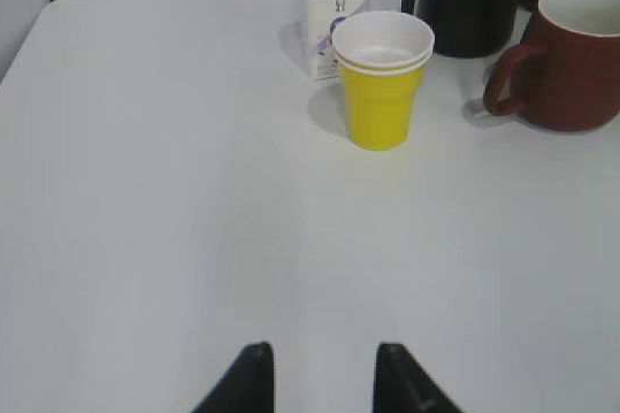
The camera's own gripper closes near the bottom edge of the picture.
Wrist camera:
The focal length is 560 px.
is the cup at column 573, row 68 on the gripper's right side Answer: Yes
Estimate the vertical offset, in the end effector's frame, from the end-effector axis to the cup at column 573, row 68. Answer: 3.9 cm up
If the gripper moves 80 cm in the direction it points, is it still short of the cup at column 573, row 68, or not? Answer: No
